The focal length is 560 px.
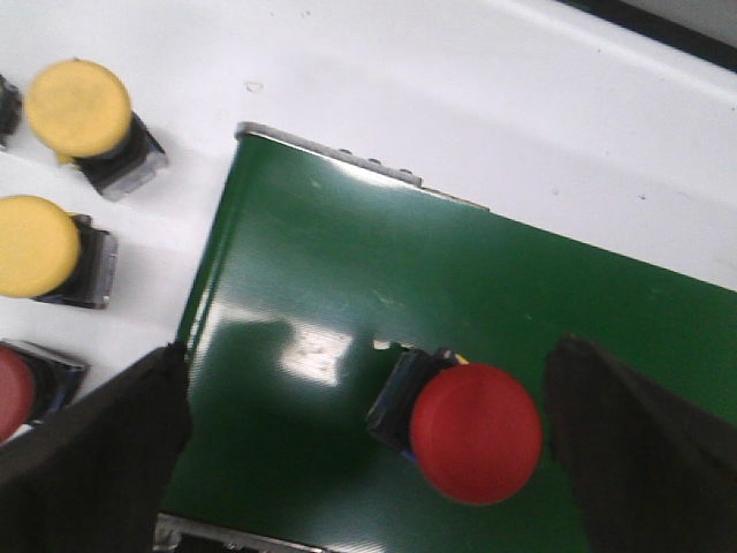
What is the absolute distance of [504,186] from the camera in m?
0.325

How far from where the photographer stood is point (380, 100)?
320 mm

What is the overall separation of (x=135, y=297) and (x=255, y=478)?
0.117 meters

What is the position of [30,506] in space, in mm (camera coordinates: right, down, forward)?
(-38, 28, 63)

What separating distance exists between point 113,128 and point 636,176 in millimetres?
286

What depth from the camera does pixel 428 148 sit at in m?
0.321

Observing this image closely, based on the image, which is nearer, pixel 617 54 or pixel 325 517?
pixel 325 517

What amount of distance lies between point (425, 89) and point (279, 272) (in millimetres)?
157

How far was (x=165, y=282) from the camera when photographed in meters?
0.285

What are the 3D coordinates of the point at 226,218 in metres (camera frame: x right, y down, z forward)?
(-0.058, -0.013, 0.229)

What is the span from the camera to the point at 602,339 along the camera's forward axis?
247 millimetres

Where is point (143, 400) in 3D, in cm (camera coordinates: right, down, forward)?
(-3.6, 2.4, 9.1)

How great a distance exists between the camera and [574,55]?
346 mm

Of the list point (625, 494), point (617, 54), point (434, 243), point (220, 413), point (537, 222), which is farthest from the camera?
point (617, 54)

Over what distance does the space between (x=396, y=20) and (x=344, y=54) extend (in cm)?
3.8

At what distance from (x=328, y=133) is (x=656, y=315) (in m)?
0.187

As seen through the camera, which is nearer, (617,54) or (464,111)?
(464,111)

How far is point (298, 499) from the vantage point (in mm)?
216

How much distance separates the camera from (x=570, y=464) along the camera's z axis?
0.104m

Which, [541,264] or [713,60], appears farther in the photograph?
[713,60]

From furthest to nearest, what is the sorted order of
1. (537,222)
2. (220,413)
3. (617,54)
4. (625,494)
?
(617,54) > (537,222) > (220,413) > (625,494)

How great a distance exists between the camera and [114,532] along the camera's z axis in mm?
82

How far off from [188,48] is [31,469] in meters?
0.280
